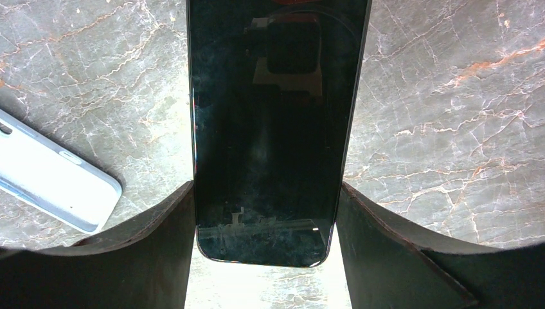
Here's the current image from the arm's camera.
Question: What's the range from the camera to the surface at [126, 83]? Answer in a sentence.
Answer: It's 0.229 m away.

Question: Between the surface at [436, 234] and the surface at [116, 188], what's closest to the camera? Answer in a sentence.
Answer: It looks like the surface at [436, 234] is nearer.

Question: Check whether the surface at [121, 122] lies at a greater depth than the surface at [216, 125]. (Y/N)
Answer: Y

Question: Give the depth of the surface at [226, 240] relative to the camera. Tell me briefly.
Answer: Somewhere near 0.143 m.

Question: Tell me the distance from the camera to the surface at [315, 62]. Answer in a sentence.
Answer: Its depth is about 0.113 m.

